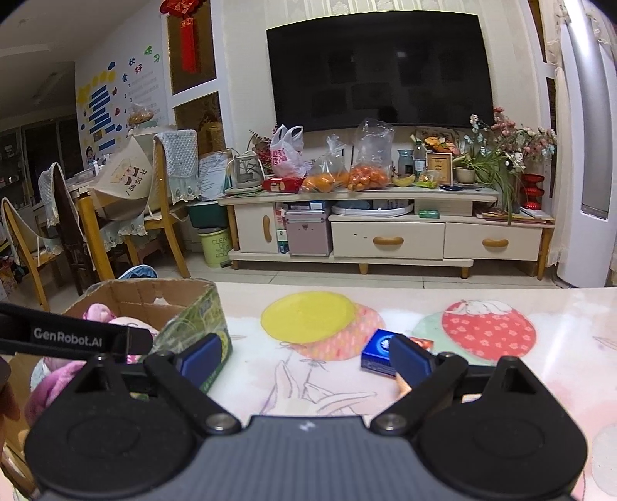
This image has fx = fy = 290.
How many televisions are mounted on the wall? One television
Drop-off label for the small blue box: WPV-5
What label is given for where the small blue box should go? The small blue box should go to WPV-5.
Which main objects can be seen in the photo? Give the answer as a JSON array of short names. ["television", "low white cabinet", "plastic bags", "flowers", "potted plant", "wooden chairs", "cardboard box", "small blue box", "black gripper"]
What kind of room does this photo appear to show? It appears to be a living area in a home, with a dining area off to one side.
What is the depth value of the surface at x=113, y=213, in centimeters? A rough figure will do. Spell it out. One hundred thirty centimetres.
